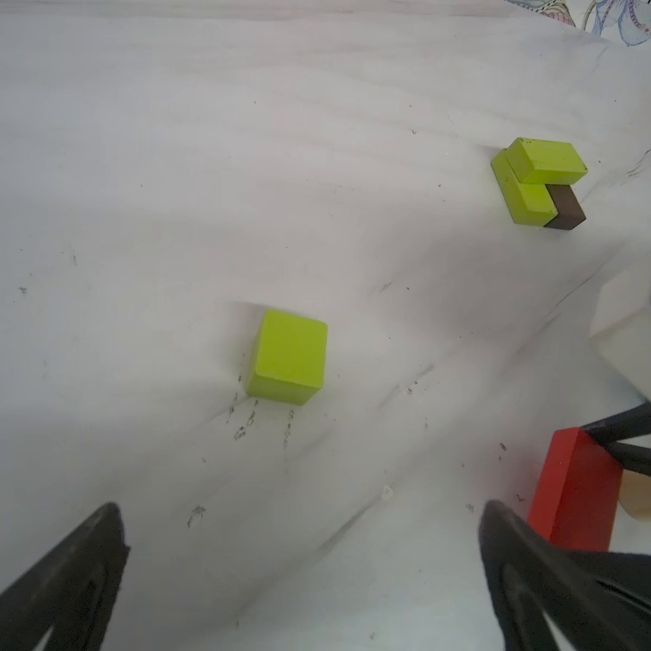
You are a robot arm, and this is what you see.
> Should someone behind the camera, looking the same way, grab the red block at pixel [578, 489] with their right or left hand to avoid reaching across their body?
Right.
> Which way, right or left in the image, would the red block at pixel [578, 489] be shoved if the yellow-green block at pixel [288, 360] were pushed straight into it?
Right.
